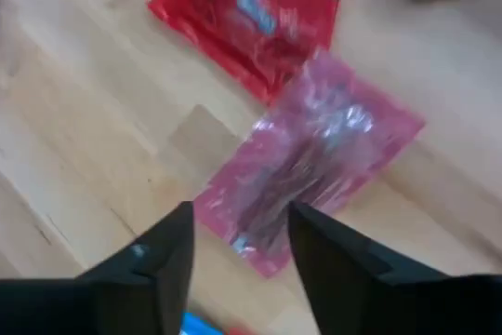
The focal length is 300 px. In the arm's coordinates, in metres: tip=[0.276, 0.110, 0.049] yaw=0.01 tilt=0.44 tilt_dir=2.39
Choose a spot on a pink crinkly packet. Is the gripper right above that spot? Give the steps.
Pink crinkly packet: pixel (310, 172)
Going straight down, the gripper lands at: (275, 194)
Gap right in the picture ≈ 0.018 m
Gap up in the picture ≈ 0.013 m
Picture right, in the arm's axes = (cos(yaw), sin(yaw)) = (cos(0.01), sin(0.01)) = (1.000, 0.010)
Picture up, in the arm's axes = (-sin(yaw), cos(yaw)) = (-0.010, 1.000)
Move = gap right · picture right + gap up · picture up = 0.018 · (1.000, 0.010) + 0.013 · (-0.010, 1.000) = (0.018, 0.013) m
New position = tip + move = (0.276, 0.110) + (0.018, 0.013) = (0.294, 0.123) m
Distance to move = √(0.018² + 0.013²) = 0.022 m
Lined up (within 0.02 m)? 0.022 ≥ 0.02, so no
